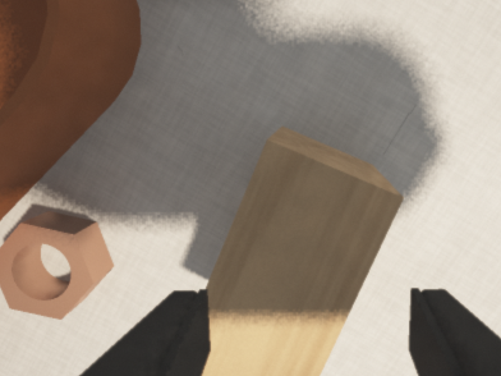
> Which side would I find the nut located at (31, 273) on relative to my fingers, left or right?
Left.
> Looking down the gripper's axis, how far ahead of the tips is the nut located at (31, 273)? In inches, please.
3.3 in.
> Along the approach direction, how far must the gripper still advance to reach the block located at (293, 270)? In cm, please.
2.4 cm.
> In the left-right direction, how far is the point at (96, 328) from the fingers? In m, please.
0.100 m to the left.
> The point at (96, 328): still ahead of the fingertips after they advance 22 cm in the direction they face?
No.
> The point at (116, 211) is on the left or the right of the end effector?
Left.
